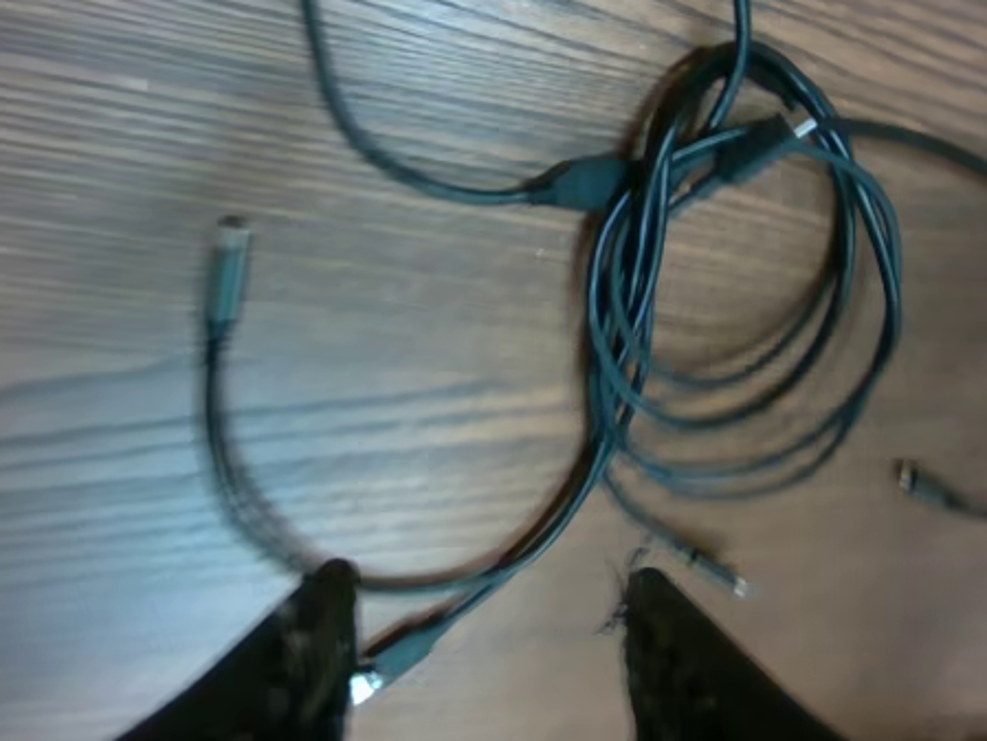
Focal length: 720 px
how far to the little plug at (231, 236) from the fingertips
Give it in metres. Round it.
0.16m
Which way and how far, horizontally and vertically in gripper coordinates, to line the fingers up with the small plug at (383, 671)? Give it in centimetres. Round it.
5cm left; 17cm down
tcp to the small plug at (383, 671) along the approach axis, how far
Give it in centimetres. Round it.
13cm
